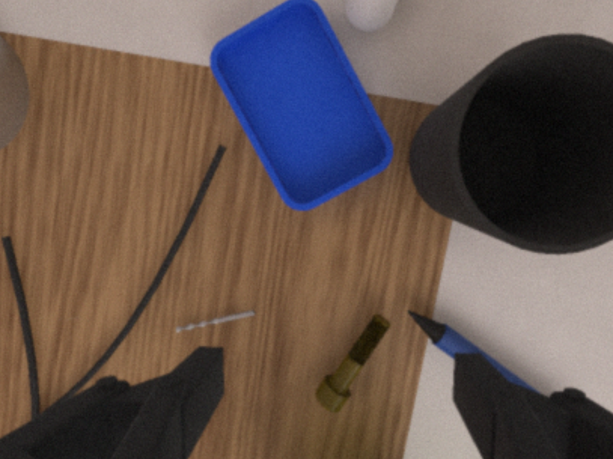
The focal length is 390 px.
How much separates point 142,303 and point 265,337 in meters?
0.079

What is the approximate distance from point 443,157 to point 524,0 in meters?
0.140

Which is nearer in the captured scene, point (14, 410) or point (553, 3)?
point (553, 3)

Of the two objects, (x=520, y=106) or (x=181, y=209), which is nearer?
(x=520, y=106)

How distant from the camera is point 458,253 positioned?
22.6cm

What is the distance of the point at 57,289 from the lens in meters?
0.259

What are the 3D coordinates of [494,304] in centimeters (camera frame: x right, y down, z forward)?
(11.3, 4.5, 22.8)

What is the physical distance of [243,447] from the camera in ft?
0.849

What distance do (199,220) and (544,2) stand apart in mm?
235

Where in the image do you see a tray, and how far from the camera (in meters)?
[301, 104], 0.222 meters

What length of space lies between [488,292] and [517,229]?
7.2cm

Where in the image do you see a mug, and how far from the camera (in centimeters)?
[552, 145], 19.1 centimeters

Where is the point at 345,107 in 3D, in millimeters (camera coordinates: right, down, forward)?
(23, -70, 219)

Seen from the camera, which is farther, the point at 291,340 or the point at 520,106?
the point at 291,340

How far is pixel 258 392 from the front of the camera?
0.828ft

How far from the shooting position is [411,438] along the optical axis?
0.245 metres

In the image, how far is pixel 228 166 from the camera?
0.235 meters

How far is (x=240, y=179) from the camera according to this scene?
235 millimetres

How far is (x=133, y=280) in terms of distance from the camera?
0.252 meters

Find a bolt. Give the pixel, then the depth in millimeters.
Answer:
[354, 360], 228 millimeters
